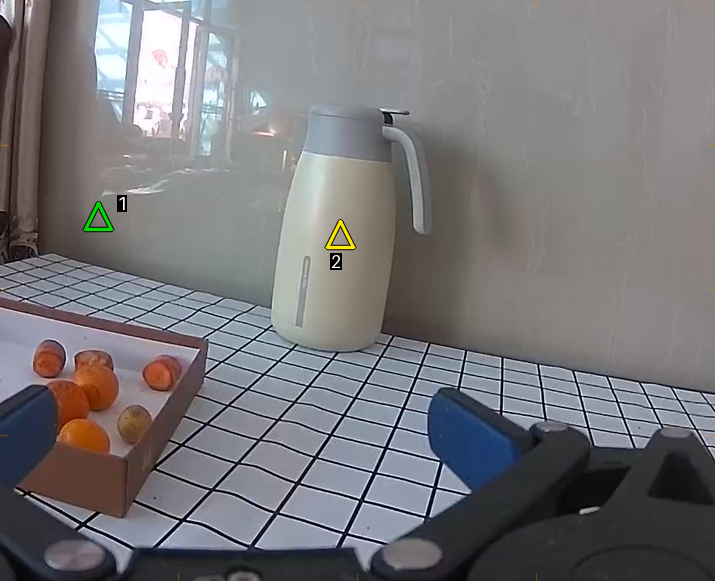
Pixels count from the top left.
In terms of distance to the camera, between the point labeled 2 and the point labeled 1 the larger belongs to the point labeled 1.
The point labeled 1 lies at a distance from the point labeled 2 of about 0.468 meters.
